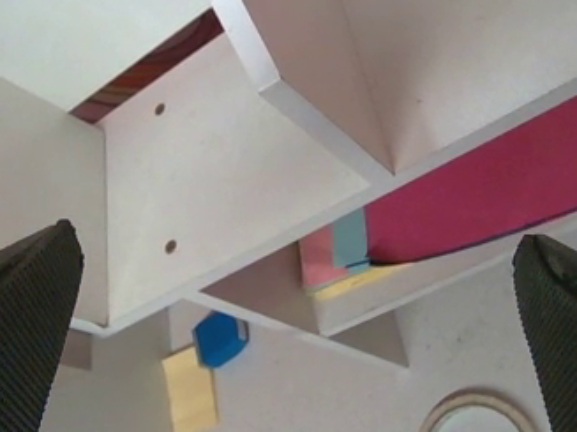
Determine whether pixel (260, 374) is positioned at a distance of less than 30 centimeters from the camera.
No.
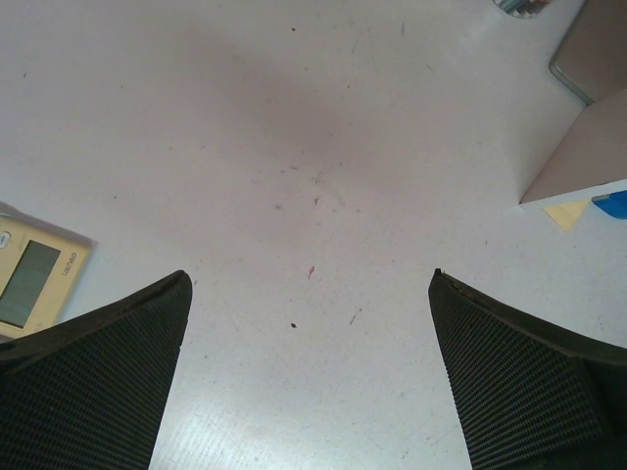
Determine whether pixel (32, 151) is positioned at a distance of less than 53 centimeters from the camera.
Yes.
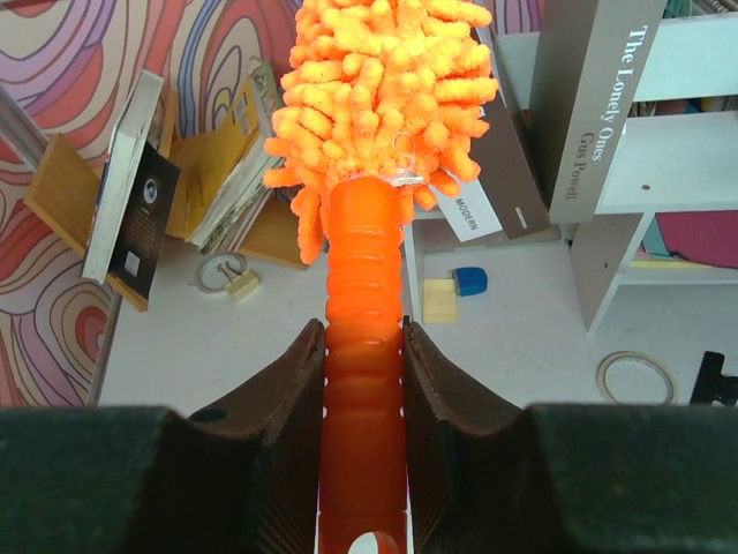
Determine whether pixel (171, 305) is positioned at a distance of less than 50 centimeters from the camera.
No.
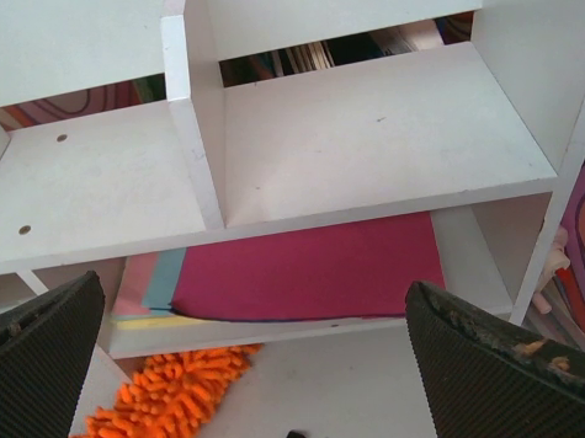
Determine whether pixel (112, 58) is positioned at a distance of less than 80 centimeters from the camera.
Yes.
